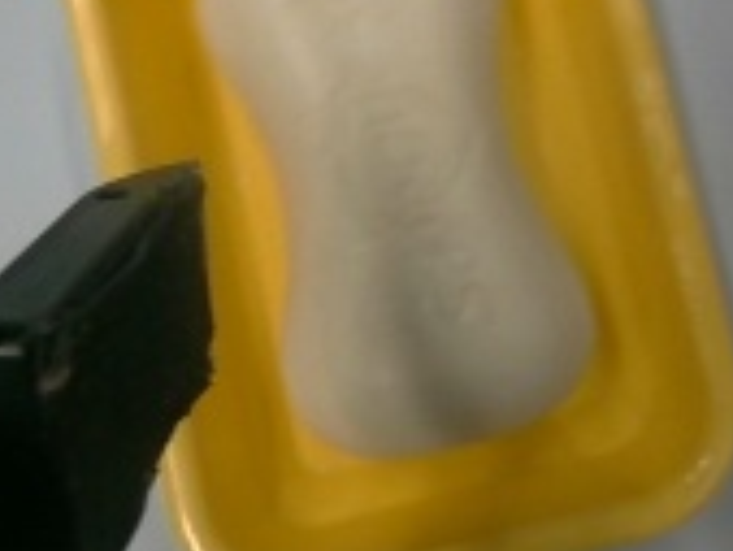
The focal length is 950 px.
How far from the point at [101, 453] is the pale soap bar at [405, 171]? Roughly is fine. 8cm
How far off is the point at [297, 440] from whoever took this picture? Roughly is fine. 17cm
